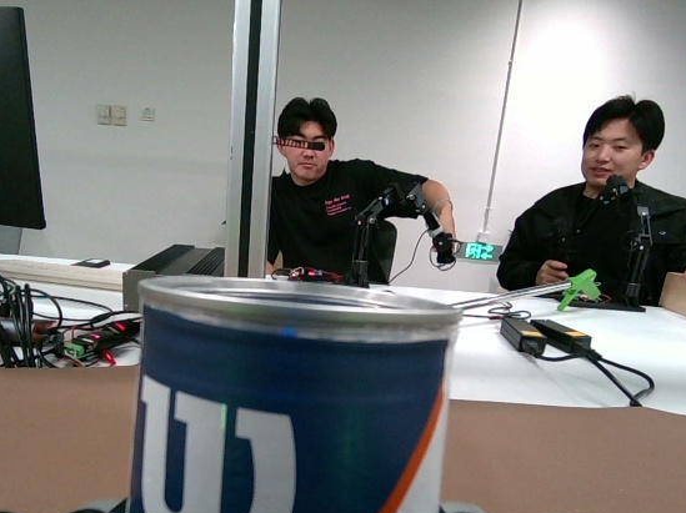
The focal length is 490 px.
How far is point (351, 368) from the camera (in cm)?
8.6
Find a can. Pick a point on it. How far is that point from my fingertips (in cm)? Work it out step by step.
Where the fingertips would meet: at (290, 487), depth: about 16.4 cm
Can: at (294, 398), depth: about 8.4 cm
Forward = object depth - fingertip depth = 8.4 - 16.4 = -8.0 cm
Right of the fingertips: about 0.6 cm
Down from the fingertips: about -4.6 cm
Distance = sqrt(forward^2 + right^2 + down^2) = sqrt((-8.0)^2 + 0.6^2 + (-4.6)^2) = 9.2 cm
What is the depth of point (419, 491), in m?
0.097
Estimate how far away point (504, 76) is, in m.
2.927
